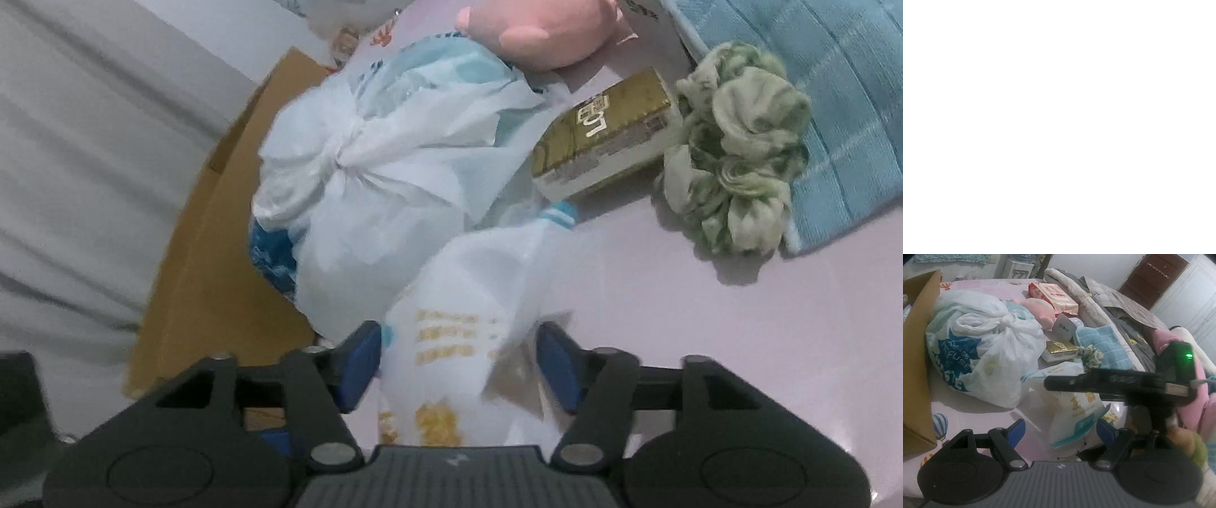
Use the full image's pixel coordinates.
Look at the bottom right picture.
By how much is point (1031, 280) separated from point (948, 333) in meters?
0.57

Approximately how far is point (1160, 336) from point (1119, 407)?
517mm

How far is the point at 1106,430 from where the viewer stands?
0.12m

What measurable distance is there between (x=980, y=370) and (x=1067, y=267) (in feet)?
7.08

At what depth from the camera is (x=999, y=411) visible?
20.4cm

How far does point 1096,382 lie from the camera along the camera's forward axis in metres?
0.14

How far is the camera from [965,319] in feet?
0.48

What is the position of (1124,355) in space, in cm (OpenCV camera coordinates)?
(16.9, -9.5, 36.7)

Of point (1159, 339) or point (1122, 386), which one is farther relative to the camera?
point (1159, 339)

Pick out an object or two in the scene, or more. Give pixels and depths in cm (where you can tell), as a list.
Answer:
- red wipes pack (1055, 295): 40.9 cm
- cardboard box (917, 355)
- knotted white plastic bag (985, 345): 16.6 cm
- pink plush toy (1038, 310): 27.7 cm
- grey quilt (1128, 310): 59.2 cm
- blue towel (1106, 345): 34.3 cm

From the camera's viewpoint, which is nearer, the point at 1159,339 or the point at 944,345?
the point at 944,345

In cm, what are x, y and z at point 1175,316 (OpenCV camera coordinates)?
(171.4, -112.2, 154.0)

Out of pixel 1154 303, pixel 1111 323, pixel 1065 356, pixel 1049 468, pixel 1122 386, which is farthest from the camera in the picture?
pixel 1154 303

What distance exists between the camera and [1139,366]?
393mm

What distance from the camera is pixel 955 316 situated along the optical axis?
0.465ft

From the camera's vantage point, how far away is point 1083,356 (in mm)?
323

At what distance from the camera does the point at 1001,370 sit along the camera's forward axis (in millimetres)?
179

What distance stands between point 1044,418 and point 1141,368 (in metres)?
0.33
